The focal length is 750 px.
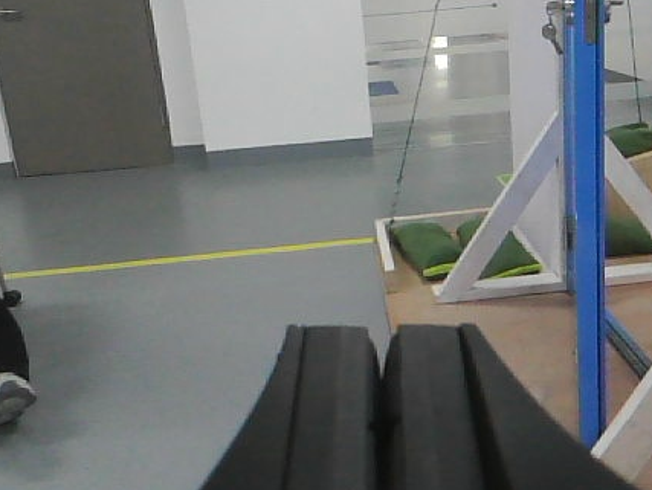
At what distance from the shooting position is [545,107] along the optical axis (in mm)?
2418

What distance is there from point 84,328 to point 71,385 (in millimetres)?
396

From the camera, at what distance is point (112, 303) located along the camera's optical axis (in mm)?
2840

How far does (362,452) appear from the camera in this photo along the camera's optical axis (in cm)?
8.7

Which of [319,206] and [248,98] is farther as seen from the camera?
[248,98]

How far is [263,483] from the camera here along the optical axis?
0.273 ft

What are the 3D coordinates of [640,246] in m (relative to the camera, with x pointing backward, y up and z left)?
(-2.612, -0.007, -1.105)

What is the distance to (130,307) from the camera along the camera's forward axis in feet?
9.108

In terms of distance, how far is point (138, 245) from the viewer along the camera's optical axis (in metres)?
3.427

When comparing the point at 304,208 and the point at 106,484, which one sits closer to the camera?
the point at 106,484

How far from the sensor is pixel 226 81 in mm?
4460

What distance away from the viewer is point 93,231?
145.16 inches

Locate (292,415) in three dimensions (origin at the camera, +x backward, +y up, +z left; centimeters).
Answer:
(-9.4, -2.0, 0.4)

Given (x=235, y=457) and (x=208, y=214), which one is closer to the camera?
(x=235, y=457)

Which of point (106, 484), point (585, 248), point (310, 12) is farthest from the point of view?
point (310, 12)

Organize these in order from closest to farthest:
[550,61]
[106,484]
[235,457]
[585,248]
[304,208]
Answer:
[235,457] < [585,248] < [106,484] < [550,61] < [304,208]

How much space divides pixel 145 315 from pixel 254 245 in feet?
2.293

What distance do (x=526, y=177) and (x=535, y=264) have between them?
1.281ft

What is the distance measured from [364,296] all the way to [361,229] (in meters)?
0.717

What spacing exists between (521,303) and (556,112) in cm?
61.7

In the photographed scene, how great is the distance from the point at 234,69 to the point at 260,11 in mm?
372

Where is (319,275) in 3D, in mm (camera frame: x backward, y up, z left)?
(-2864, -113, 24)

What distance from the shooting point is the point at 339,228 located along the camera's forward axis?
3.344 m
